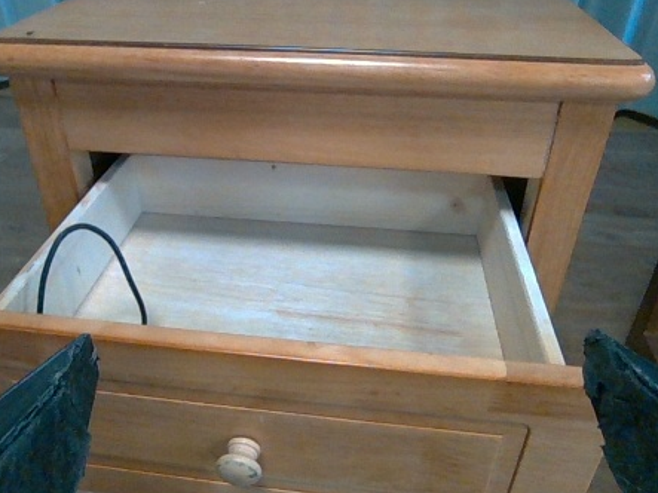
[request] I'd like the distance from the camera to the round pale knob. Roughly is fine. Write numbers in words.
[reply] Twelve inches.
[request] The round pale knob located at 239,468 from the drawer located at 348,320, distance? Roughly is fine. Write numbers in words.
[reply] Seven inches.
